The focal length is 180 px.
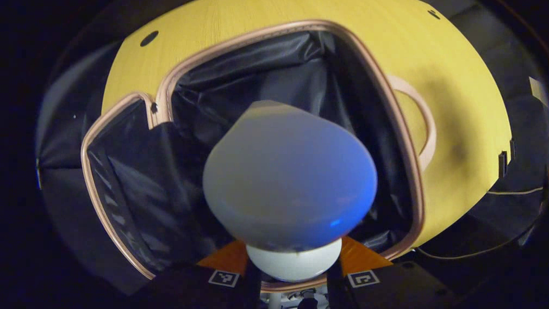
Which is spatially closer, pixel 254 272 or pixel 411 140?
pixel 254 272

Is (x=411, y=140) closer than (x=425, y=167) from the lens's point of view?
Yes

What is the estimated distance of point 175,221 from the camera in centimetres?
17.0

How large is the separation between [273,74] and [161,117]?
5.70 inches

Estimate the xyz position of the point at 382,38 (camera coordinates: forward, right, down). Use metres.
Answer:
(0.198, 0.180, -0.237)

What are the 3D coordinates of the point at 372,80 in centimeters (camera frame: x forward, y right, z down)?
(14.1, 9.4, -8.4)

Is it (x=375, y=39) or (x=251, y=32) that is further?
(x=375, y=39)

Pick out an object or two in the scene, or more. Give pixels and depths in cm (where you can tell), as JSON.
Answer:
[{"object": "pale pink handle", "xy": [426, 117], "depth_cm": 19.7}, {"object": "yellow wooden table", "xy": [436, 62]}, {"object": "open suitcase", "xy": [252, 46], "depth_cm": 15.6}]

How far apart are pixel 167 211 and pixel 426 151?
375 mm

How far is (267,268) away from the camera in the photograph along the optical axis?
0.281 ft

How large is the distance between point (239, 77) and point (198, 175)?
13.6 centimetres

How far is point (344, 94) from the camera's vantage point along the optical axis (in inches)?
7.24

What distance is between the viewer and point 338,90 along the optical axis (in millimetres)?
189

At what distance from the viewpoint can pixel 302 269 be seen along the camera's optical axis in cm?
8.1

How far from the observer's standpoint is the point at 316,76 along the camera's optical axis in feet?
0.634

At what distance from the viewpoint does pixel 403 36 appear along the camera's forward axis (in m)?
0.191

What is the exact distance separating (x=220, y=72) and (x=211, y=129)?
0.255ft

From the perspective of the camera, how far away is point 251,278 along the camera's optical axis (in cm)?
7.7
